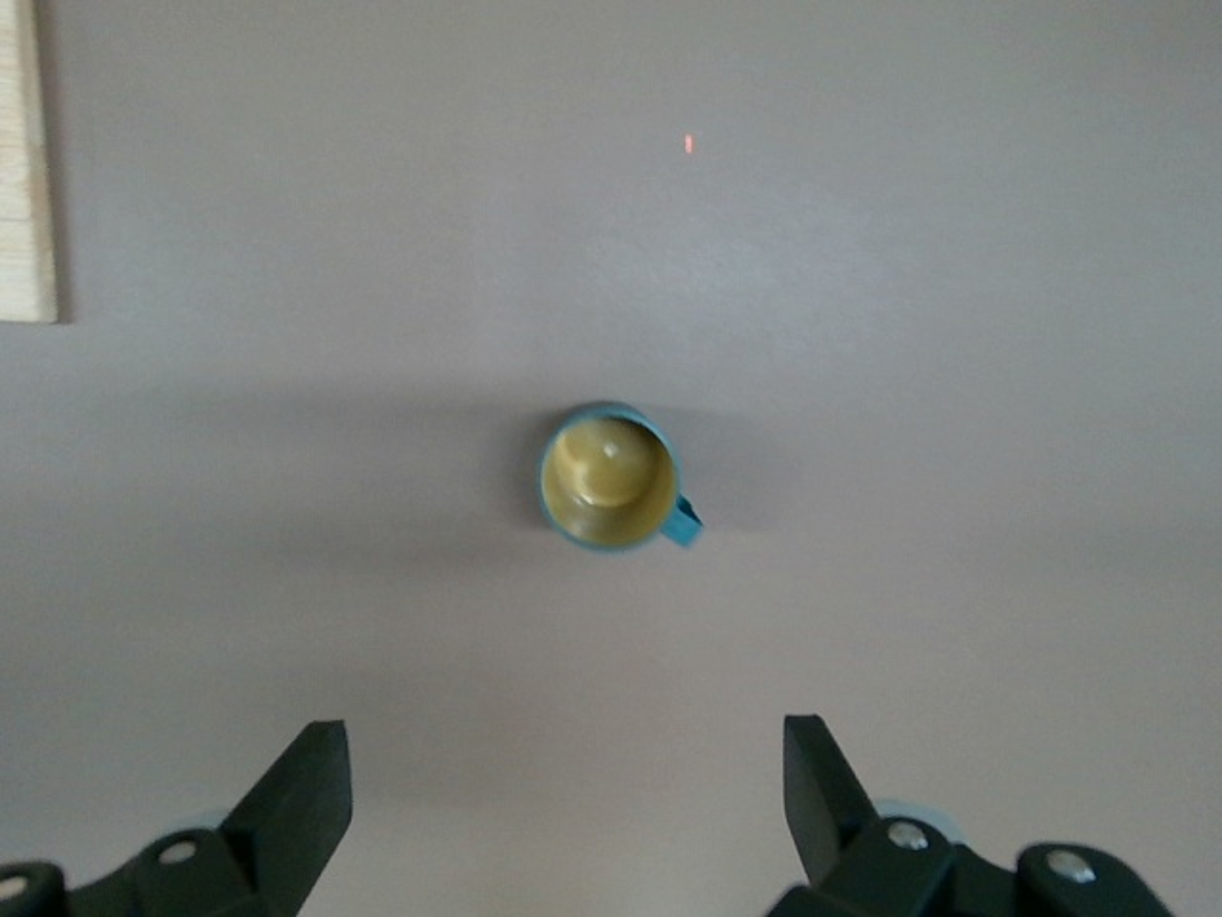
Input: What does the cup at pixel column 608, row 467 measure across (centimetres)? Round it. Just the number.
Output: 10
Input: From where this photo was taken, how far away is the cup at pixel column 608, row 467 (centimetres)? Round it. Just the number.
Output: 51
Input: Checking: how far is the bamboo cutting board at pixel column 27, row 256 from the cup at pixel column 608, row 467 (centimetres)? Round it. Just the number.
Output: 40
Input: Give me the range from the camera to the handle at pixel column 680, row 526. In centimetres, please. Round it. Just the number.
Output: 50
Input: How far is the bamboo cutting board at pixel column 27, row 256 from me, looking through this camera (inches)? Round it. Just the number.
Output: 18
